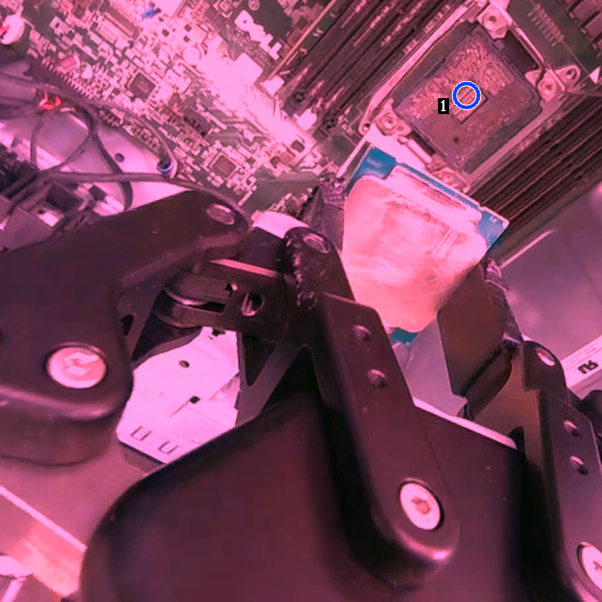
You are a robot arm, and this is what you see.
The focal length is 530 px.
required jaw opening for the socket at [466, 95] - 6.6 cm.
